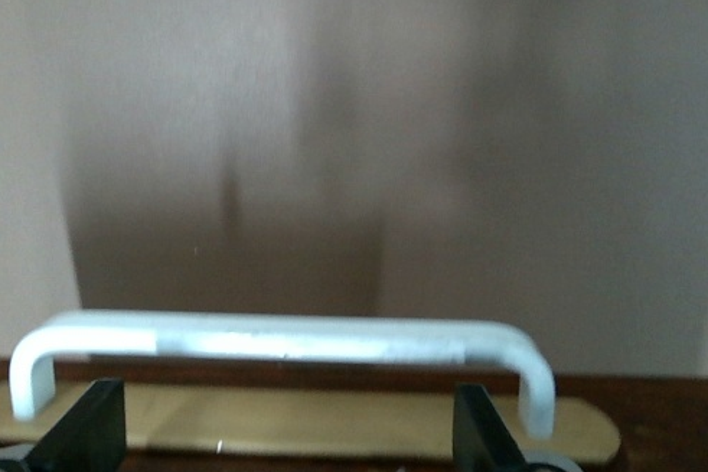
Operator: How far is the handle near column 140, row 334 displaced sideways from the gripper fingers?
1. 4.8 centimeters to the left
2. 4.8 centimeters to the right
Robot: 1
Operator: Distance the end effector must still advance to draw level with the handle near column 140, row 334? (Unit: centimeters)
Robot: 1.3 centimeters
